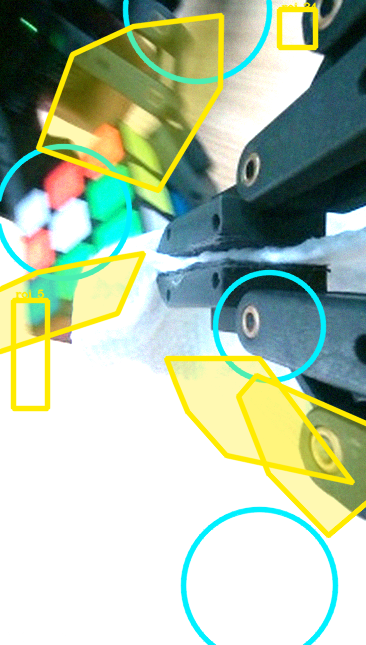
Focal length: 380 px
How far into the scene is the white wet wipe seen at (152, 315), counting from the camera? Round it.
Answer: 11 cm.
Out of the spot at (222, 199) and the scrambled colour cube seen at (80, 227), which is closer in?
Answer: The spot at (222, 199).
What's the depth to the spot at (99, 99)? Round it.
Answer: 19 cm.
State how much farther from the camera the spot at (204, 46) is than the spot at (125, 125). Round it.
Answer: 15 cm.
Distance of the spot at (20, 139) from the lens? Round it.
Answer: 16 cm.
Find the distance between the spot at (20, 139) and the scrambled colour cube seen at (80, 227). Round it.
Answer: 7 cm.
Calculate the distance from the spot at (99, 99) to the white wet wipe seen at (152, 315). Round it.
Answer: 14 cm.
